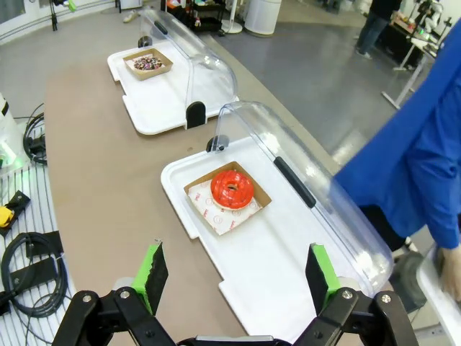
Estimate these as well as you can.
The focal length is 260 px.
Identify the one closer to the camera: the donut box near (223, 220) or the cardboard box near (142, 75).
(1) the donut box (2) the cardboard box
(1)

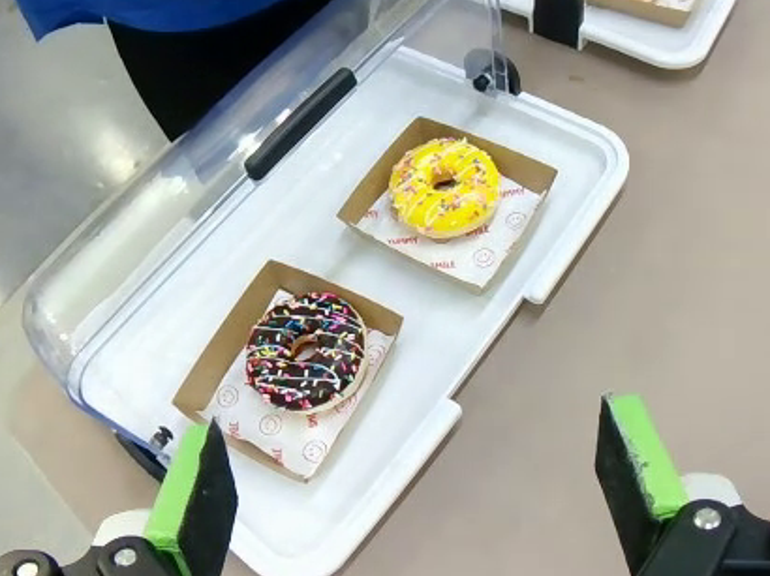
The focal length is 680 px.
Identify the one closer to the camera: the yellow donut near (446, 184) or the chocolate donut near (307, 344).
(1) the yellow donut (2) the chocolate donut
(2)

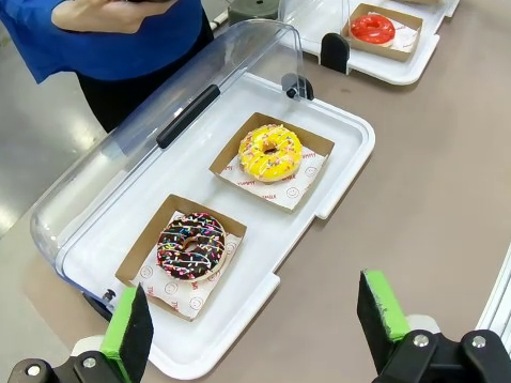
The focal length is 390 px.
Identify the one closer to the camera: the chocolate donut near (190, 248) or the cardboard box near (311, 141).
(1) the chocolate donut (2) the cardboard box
(1)

